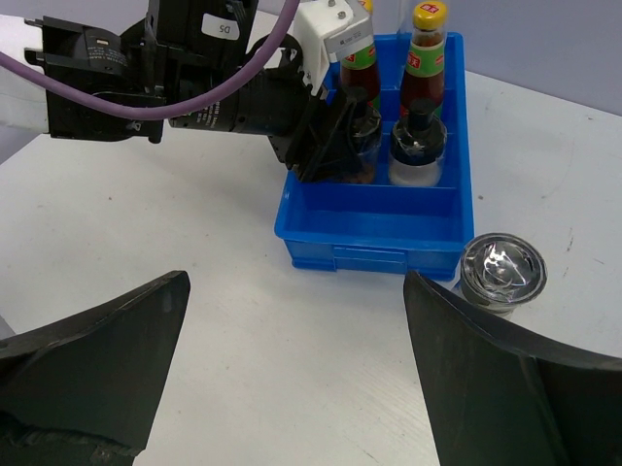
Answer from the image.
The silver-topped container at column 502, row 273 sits 291 mm from the camera.
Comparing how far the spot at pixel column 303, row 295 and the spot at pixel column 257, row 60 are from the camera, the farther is the spot at pixel column 303, row 295.
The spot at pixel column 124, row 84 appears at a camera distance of 265 mm.
